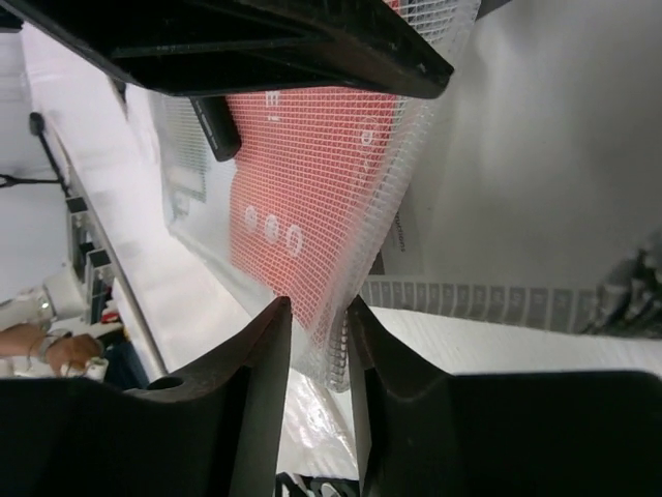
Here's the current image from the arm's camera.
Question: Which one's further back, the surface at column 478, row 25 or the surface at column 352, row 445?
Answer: surface at column 352, row 445

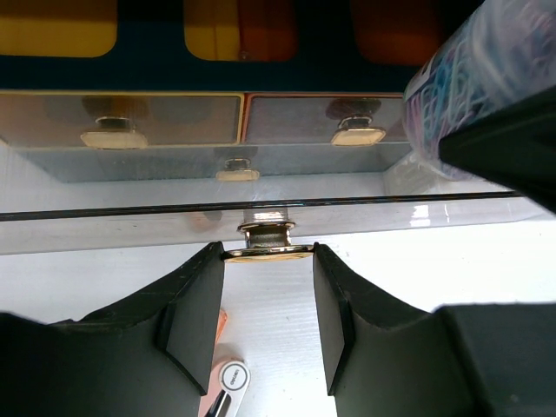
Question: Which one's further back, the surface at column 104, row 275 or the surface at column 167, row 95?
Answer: surface at column 104, row 275

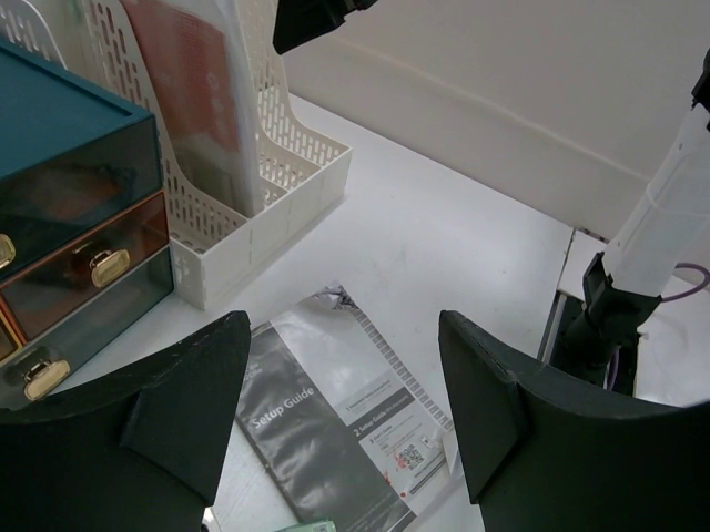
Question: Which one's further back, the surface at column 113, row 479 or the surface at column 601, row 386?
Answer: surface at column 601, row 386

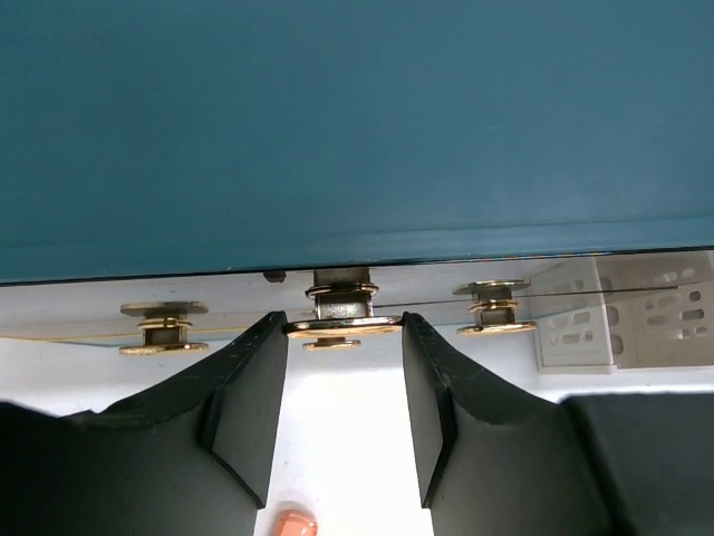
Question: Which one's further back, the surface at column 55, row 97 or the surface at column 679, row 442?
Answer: surface at column 55, row 97

